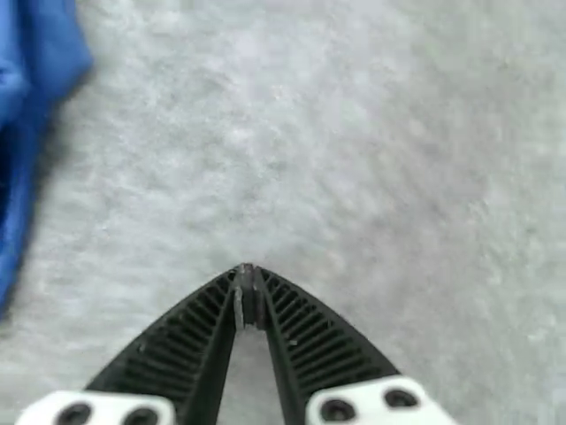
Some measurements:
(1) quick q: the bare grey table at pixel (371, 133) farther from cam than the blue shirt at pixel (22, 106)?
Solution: Yes
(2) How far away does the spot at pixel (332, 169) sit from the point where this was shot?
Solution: About 12.4 centimetres
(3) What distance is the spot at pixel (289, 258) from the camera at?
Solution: About 12.5 centimetres
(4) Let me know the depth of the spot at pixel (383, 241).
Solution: About 13.1 centimetres
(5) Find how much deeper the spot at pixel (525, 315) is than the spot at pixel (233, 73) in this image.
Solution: About 3.1 centimetres
